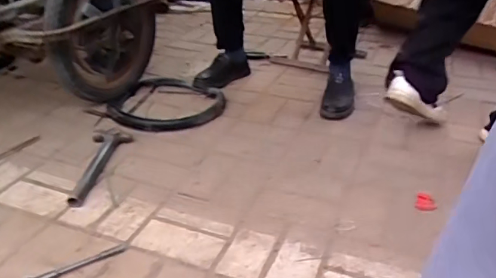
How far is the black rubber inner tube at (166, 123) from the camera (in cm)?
142.2
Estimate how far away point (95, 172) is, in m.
1.138
